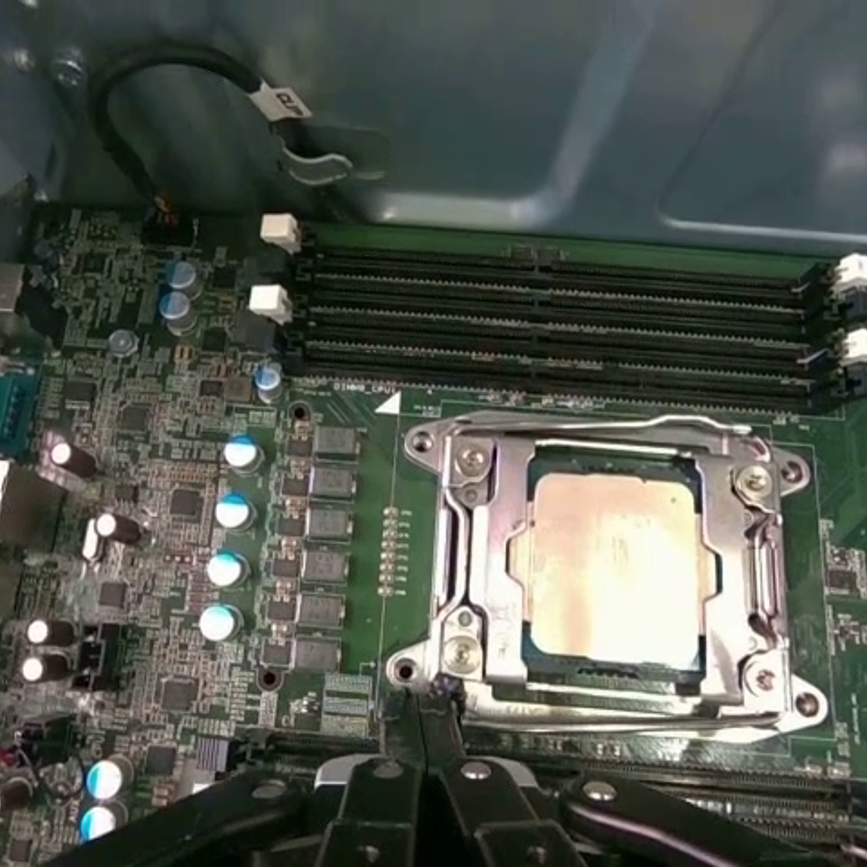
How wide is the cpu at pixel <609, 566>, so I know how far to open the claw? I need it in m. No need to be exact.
Roughly 0.05 meters
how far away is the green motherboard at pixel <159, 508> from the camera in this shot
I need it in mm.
Roughly 182 millimeters
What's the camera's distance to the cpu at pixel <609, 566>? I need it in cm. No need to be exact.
Roughly 17 centimeters
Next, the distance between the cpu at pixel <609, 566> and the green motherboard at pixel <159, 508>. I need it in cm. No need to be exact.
Roughly 11 centimeters
